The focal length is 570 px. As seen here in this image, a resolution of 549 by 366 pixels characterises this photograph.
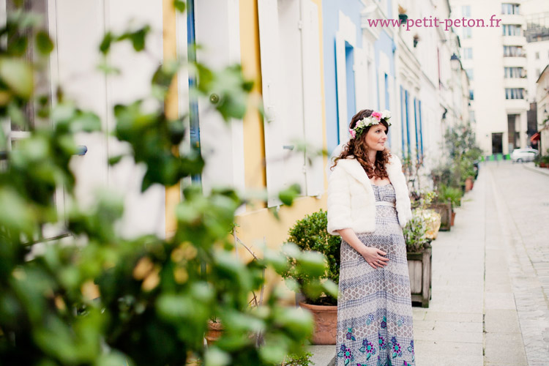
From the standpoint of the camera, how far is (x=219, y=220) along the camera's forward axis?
2.86 feet

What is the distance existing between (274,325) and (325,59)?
727 centimetres

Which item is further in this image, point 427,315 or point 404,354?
point 427,315

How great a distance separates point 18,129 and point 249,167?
2.77 meters

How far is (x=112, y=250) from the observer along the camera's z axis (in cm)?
82

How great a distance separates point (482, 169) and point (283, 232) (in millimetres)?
49419

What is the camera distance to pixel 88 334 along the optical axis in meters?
0.76

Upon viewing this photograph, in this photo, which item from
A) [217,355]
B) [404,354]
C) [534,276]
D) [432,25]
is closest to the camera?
[217,355]

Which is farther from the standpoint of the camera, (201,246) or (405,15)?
(405,15)

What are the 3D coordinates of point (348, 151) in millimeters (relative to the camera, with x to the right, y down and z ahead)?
(546, -231, 4211)

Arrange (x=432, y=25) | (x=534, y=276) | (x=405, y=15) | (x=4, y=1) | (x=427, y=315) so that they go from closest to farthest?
(x=4, y=1), (x=427, y=315), (x=534, y=276), (x=405, y=15), (x=432, y=25)

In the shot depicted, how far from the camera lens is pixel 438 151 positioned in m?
22.9

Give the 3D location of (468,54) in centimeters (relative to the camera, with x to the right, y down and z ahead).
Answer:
(2617, -1736, 7662)

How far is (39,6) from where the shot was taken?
126 inches

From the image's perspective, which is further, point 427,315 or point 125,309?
point 427,315

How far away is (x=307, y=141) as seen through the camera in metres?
1.11

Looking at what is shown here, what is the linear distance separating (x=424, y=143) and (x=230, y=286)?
74.8 feet

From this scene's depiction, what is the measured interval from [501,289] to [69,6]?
605 cm

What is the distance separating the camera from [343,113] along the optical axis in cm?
870

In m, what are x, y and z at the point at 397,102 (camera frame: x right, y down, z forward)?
(3.14, -2.07, 14.50)

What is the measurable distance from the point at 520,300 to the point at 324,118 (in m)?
3.34

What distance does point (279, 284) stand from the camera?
1.02m

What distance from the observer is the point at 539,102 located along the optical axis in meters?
61.6
